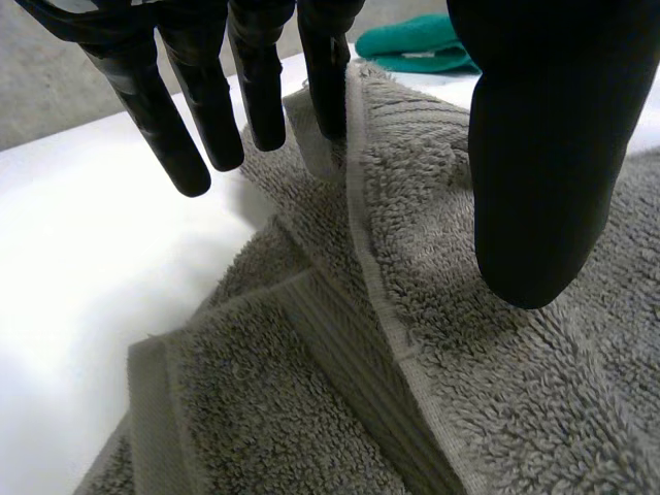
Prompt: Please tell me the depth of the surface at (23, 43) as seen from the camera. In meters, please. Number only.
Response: 0.482

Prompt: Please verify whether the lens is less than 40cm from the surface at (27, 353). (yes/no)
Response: yes

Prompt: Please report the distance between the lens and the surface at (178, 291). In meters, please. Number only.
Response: 0.215

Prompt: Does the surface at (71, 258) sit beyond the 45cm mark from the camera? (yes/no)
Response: no

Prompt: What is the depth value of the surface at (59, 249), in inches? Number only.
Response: 10.7

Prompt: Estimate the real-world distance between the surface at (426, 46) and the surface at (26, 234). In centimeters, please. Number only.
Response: 48.6

